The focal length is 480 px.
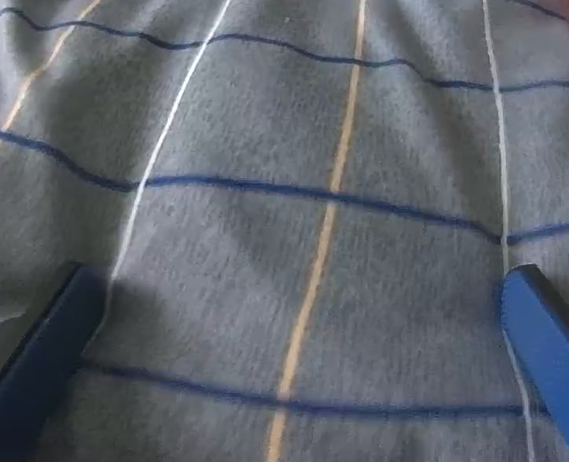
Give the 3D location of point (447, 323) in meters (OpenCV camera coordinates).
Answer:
(0.031, 0.019, 0.090)

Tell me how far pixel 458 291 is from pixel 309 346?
3.2cm

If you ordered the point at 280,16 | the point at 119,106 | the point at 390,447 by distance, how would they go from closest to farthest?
the point at 390,447 → the point at 119,106 → the point at 280,16

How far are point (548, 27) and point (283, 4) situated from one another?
10.2 centimetres

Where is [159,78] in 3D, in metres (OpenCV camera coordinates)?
(-0.035, -0.041, 0.126)

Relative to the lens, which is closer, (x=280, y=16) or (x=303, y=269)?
(x=303, y=269)

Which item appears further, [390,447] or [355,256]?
[355,256]

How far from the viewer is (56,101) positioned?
0.120 metres

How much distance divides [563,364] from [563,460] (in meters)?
0.021

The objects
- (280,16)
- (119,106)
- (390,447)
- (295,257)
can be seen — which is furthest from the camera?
(280,16)

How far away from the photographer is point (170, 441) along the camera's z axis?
7.8cm

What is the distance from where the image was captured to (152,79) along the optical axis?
0.412 feet

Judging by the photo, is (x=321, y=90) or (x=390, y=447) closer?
(x=390, y=447)

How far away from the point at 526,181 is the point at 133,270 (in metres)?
0.095

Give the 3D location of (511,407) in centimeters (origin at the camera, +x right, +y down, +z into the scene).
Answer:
(4.1, 3.5, 8.0)

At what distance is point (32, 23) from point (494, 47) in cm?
16.1

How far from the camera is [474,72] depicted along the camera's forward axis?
135 millimetres

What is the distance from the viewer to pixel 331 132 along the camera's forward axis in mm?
118

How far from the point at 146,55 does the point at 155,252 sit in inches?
2.59

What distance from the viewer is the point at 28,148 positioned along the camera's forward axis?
11.1cm

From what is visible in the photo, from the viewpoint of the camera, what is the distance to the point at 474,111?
0.125 meters

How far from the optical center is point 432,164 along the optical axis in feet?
0.374

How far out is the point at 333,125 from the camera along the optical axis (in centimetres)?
11.9
